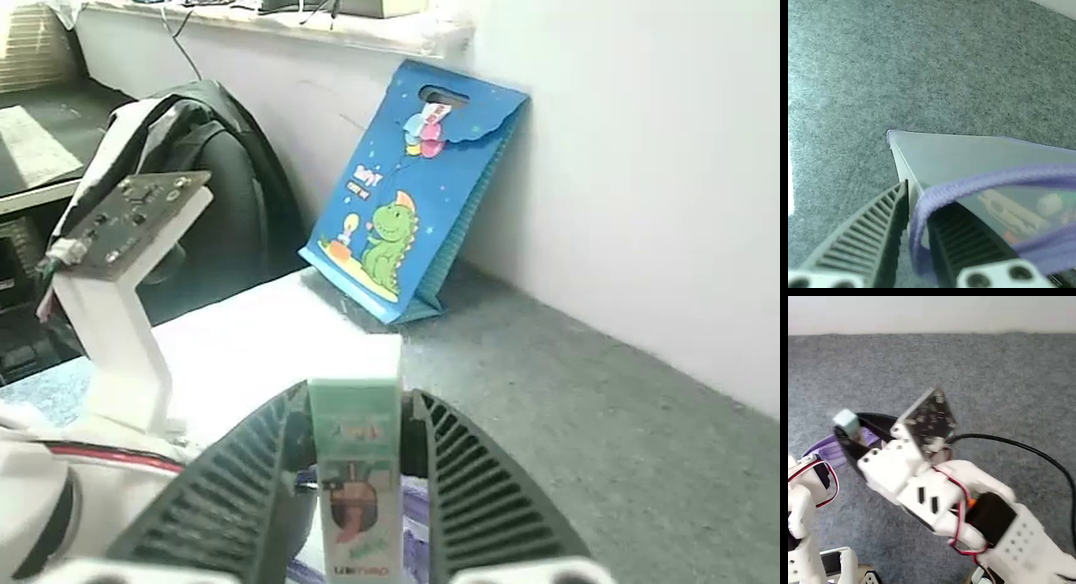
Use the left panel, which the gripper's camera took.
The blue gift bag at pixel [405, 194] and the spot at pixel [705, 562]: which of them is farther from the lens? It's the blue gift bag at pixel [405, 194].
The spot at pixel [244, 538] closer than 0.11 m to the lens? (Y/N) Y
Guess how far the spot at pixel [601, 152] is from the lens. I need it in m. I'd say 0.501 m.
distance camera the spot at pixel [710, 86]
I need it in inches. Approximately 16.2 in.
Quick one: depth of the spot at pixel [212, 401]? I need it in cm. It's 52.8 cm away.
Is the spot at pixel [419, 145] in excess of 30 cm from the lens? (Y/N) Y
